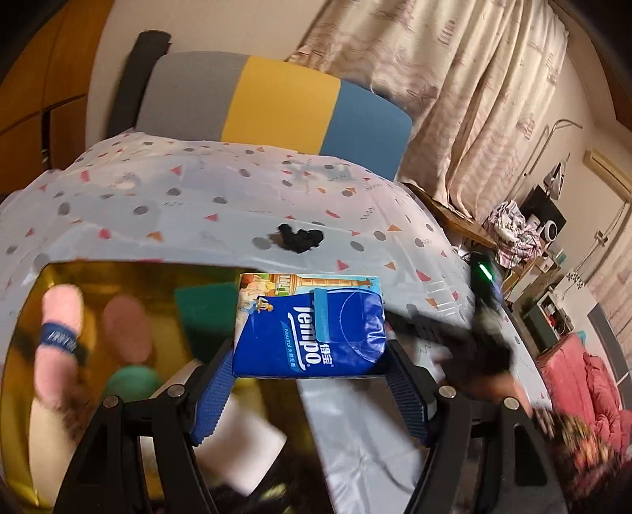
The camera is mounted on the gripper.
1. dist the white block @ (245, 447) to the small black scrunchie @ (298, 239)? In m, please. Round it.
0.30 metres
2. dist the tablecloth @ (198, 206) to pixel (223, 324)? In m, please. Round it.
0.28 metres
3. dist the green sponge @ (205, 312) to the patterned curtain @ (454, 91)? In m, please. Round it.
1.30 metres
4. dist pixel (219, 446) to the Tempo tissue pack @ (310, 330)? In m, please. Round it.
0.11 metres
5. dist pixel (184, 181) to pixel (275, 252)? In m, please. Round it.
0.28 metres
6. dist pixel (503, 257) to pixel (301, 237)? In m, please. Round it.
1.70 metres
